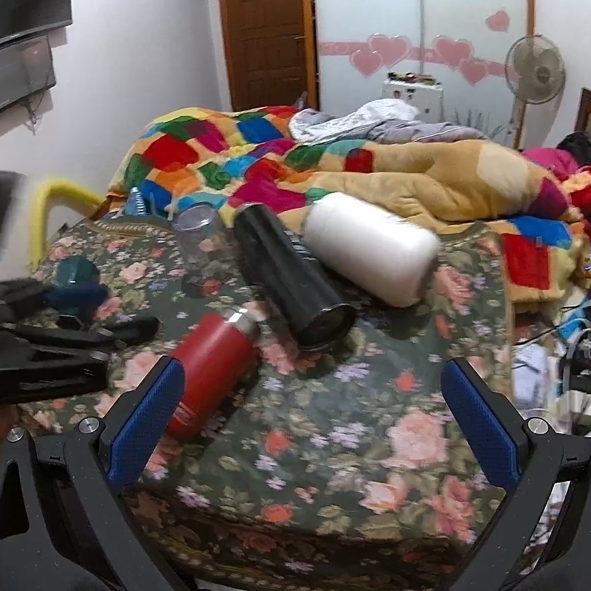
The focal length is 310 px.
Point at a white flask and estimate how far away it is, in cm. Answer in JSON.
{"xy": [372, 248], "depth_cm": 28.3}
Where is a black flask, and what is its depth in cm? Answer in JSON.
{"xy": [292, 280], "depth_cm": 27.8}
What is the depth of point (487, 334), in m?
0.344
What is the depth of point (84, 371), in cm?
11.5
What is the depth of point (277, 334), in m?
0.308
